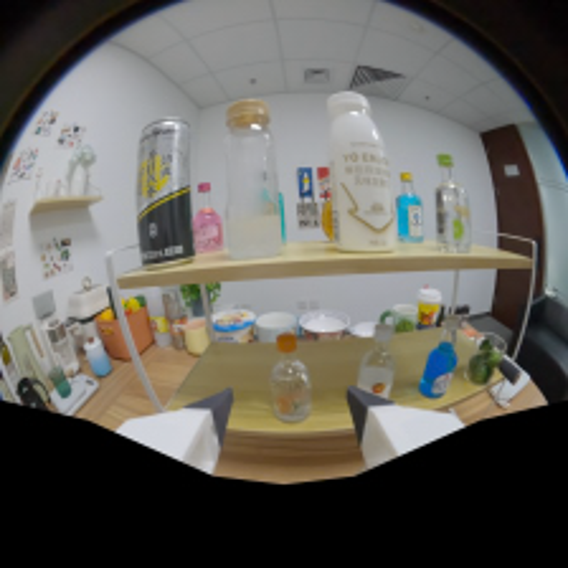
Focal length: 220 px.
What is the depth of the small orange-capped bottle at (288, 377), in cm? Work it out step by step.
Real size ≈ 3.3 cm
Edge pixels: (272, 377), (308, 377)
Size in the image = 308 − 272 = 36 px
Distance from the camera = focal length × real size ÷ size in the image = 220 × 3.3 ÷ 36 = 20.2 cm
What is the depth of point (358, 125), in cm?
13.3
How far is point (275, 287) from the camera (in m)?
2.054
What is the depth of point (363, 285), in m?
1.998
